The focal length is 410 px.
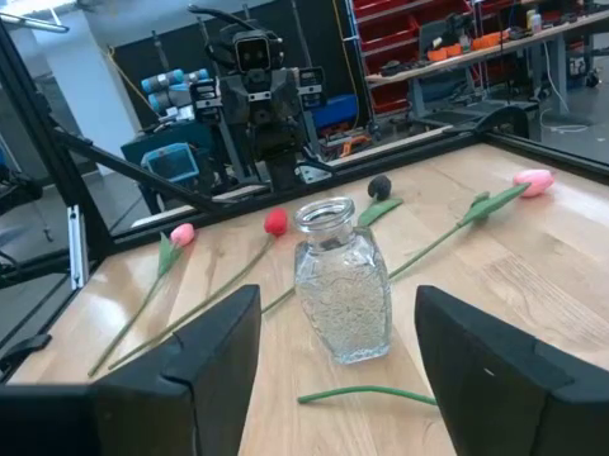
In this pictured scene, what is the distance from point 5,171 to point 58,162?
0.326 m

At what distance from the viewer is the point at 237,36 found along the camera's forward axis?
556 mm

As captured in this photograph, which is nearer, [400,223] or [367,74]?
[400,223]

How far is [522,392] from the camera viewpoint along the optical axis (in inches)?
2.50

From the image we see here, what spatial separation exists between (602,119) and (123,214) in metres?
4.333

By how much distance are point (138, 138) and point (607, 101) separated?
11.967ft

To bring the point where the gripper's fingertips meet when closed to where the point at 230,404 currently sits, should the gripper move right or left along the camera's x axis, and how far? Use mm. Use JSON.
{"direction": "left", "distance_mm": 24}

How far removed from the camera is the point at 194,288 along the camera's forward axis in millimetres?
533

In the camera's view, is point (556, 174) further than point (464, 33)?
No

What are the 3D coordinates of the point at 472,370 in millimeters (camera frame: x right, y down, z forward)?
(32, 27, 78)

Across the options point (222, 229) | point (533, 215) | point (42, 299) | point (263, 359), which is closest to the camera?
point (263, 359)

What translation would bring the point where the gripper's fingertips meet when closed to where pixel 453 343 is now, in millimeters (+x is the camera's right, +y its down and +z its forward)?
(21, 5, -24)

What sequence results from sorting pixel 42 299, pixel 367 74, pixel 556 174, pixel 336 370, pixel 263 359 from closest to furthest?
1. pixel 336 370
2. pixel 263 359
3. pixel 556 174
4. pixel 42 299
5. pixel 367 74

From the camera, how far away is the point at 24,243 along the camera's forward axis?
13.555 ft

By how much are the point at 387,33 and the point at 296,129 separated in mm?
3933

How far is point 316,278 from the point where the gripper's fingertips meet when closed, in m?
0.183

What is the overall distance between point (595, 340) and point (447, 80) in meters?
3.698

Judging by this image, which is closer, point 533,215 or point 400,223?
point 533,215

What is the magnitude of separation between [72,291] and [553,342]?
0.638m

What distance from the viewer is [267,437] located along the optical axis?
0.938 ft

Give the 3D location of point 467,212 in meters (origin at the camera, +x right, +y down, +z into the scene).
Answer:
(0.203, -0.020, 0.511)

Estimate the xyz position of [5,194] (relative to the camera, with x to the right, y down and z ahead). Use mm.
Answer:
(-633, -71, 862)

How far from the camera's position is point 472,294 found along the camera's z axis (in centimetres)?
36.5

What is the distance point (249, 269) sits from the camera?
538mm

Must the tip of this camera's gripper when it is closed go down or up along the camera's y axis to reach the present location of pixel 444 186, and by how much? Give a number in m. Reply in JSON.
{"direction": "up", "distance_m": 0.079}

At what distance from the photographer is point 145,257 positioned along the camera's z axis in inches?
27.08

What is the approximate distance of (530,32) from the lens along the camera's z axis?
298.7 centimetres
